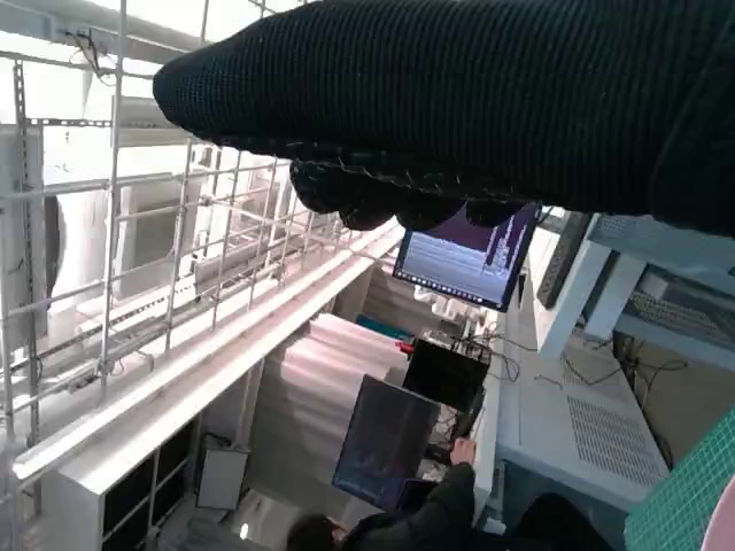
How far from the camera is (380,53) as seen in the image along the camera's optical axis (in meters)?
0.061

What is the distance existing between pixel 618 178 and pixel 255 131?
53 millimetres

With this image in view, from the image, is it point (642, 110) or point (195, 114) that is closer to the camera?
point (642, 110)

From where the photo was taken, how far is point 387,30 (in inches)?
2.38

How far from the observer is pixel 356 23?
2.44 inches

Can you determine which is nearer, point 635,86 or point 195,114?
point 635,86

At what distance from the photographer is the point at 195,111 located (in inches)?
2.99

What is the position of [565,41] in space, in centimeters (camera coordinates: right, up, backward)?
(2.3, 2.7, -5.4)

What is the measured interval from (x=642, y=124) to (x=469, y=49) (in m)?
0.022

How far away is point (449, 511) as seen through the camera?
1.167 meters

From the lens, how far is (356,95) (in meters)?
0.063

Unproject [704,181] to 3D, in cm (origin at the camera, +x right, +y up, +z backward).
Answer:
(3.7, 1.0, -5.0)

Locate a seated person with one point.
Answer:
(426, 521)

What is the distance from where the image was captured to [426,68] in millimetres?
59

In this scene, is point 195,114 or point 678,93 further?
point 195,114

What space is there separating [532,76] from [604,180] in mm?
15

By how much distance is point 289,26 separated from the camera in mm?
67

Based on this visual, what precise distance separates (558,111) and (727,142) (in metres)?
0.017
